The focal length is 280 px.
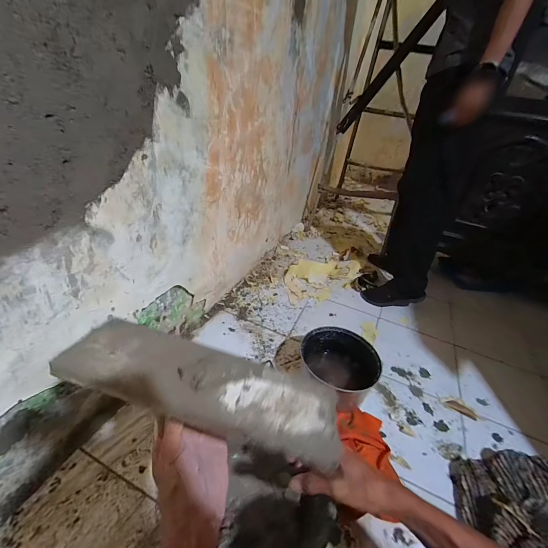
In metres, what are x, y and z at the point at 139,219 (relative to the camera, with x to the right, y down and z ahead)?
(-0.306, -0.125, 0.645)

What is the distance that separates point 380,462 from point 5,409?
0.788m

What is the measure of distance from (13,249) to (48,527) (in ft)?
1.862

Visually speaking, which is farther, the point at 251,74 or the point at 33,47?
the point at 251,74

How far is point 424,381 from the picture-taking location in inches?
38.26

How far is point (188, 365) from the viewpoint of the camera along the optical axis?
0.336 meters

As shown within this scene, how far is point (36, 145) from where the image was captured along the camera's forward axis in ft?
1.374

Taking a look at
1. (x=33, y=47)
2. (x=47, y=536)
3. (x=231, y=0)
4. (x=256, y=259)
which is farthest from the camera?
(x=256, y=259)

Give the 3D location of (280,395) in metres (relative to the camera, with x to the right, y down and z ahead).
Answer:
(0.007, 0.145, 0.337)

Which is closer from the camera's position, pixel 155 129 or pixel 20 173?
pixel 20 173

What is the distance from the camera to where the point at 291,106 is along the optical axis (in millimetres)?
1193

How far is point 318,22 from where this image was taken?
1.187m

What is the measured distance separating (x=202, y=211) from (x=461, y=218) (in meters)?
1.260

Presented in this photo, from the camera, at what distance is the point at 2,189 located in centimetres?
39.8

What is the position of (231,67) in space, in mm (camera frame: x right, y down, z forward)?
(-115, -558, 764)

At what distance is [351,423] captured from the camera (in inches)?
30.56

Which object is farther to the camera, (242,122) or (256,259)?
(256,259)

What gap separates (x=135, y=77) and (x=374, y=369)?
3.099 feet

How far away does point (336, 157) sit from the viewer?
7.391 feet

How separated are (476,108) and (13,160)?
4.046ft

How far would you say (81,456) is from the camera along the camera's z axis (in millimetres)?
675

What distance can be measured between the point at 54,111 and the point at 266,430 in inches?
21.12

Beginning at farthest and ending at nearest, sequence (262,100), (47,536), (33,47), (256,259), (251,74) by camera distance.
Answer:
(256,259) > (262,100) > (251,74) > (47,536) > (33,47)
